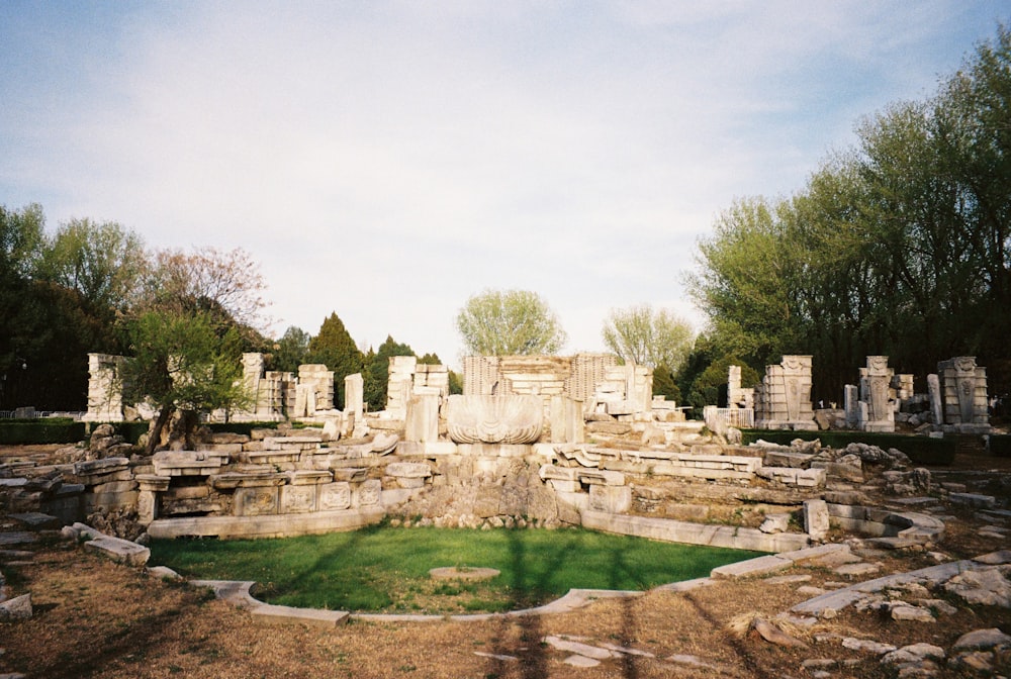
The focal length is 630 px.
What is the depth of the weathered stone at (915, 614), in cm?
460.5
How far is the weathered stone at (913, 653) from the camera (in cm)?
385.4
